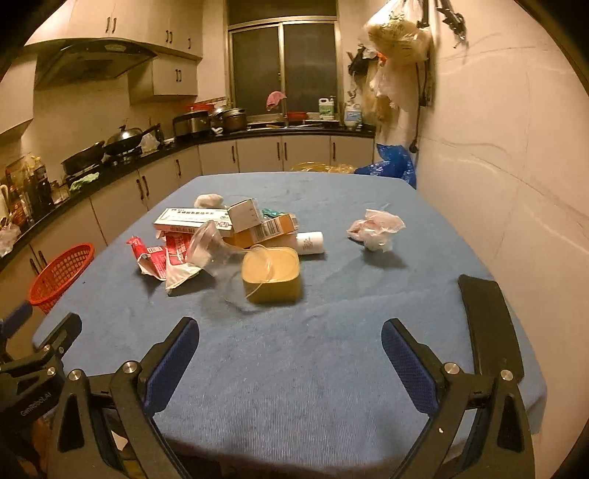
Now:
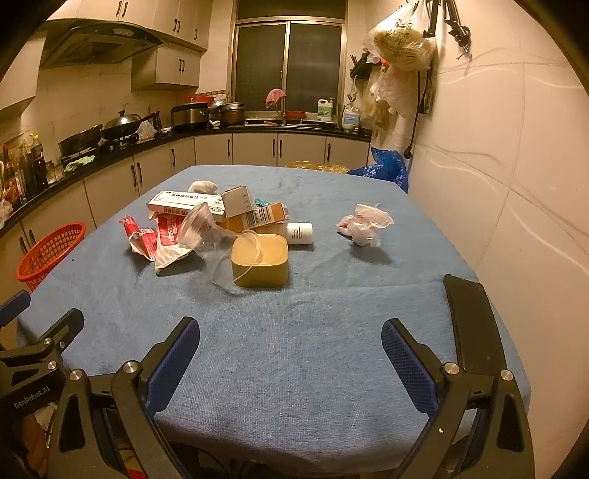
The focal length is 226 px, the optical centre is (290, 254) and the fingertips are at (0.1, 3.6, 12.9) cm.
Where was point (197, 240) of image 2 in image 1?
[206, 258]
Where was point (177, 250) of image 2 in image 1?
[186, 269]
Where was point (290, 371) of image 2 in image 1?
[307, 388]
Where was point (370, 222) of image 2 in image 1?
[382, 227]
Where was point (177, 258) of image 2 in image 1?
[187, 278]
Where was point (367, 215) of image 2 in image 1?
[378, 220]
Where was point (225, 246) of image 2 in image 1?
[235, 262]
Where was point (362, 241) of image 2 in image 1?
[373, 247]
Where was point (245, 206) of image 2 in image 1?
[252, 219]
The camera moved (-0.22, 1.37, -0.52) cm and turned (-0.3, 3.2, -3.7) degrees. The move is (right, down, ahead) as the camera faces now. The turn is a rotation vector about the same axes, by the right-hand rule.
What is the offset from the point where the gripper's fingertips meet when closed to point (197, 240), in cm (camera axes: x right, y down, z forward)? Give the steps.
Same point in image 1: (206, 258)
Lens distortion: too large to triangulate
Depth by eye ≈ 23.4 cm
Right of the camera ≈ -10.2 cm
Down from the camera ≈ -1.5 cm
Offset = (right, down, depth) − fingertips = (-10.2, -1.5, 23.4) − (0.1, 3.6, 12.9) = (-10.3, -5.1, 10.5) cm
Would the fingertips close on that exact spot? no
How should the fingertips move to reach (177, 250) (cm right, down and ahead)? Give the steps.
Same point in image 1: (186, 269)
Lens distortion: too large to triangulate
Depth by eye ≈ 25.4 cm
Right of the camera ≈ -14.0 cm
Down from the camera ≈ -0.5 cm
Offset = (right, down, depth) − fingertips = (-14.0, -0.5, 25.4) − (0.1, 3.6, 12.9) = (-14.1, -4.1, 12.5) cm
Would the fingertips close on that exact spot? no
